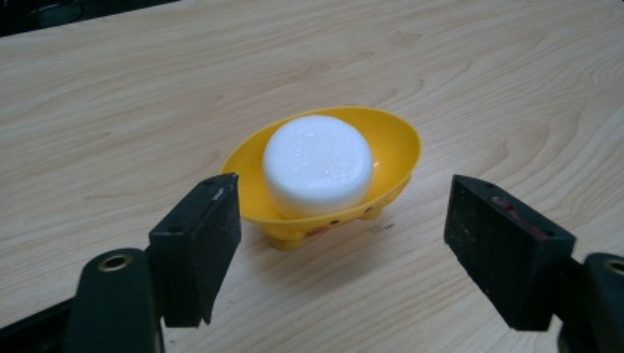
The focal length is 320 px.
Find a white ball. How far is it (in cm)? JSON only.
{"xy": [317, 163], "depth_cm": 17.8}
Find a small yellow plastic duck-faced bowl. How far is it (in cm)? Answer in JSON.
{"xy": [389, 133], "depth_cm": 21.5}
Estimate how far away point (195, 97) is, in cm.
29.0
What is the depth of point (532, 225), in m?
0.070
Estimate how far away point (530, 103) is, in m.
0.304
